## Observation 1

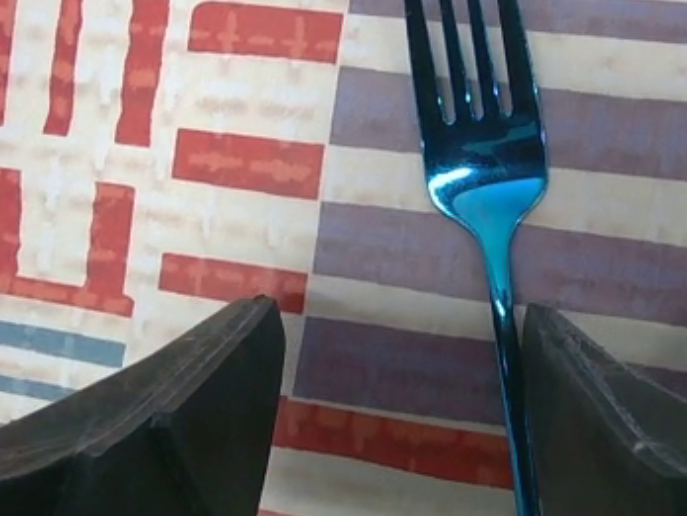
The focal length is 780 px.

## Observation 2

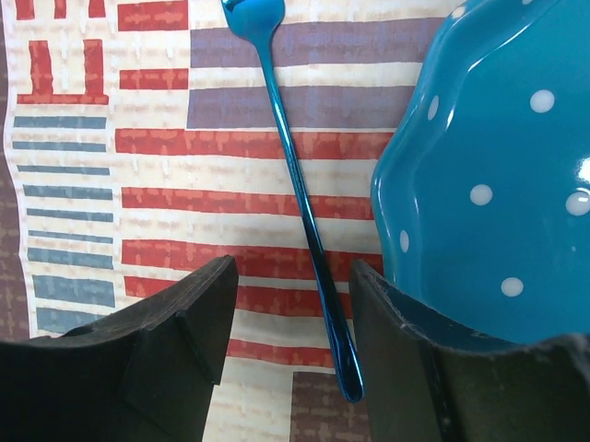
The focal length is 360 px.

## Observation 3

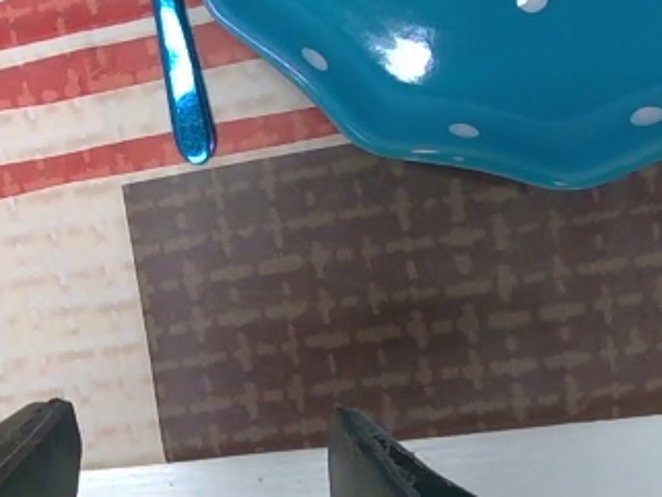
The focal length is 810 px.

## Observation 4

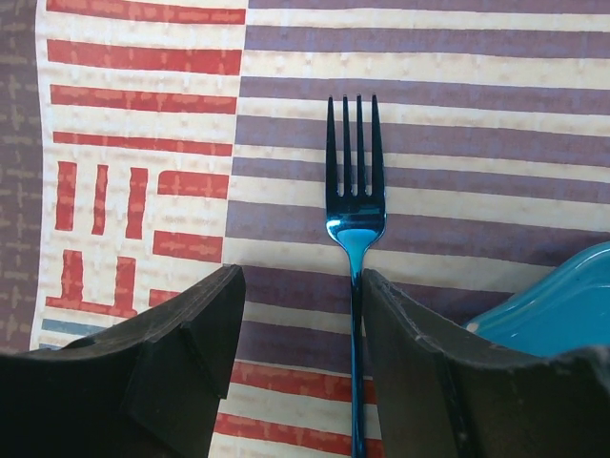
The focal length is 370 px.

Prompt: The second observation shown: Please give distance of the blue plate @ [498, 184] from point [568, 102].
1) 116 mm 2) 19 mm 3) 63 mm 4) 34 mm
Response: 4

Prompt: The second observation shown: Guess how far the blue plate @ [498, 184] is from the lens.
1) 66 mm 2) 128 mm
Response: 2

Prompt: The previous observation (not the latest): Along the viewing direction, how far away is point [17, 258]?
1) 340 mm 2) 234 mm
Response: 2

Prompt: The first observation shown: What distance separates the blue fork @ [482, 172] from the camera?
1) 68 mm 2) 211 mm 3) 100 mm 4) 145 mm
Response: 4

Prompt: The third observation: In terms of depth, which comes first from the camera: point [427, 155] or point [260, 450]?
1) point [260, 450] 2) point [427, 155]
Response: 2

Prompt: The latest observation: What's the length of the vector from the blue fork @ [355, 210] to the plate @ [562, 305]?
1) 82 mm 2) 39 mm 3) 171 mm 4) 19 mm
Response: 1

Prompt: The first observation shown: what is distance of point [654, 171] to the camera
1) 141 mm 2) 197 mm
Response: 1

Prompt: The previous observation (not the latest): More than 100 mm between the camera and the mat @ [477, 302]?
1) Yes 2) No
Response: 1

